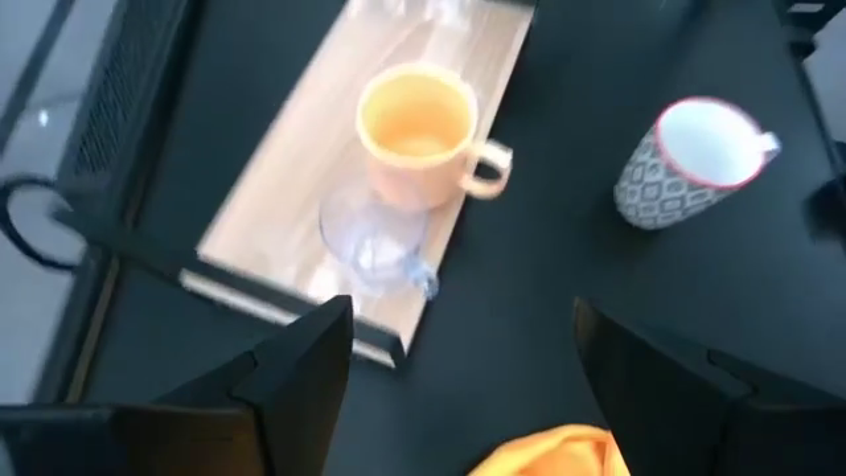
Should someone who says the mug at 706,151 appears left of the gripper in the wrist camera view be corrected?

Yes.

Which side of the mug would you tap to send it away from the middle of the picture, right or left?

Left.

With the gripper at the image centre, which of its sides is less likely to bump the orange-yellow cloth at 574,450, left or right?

Left.

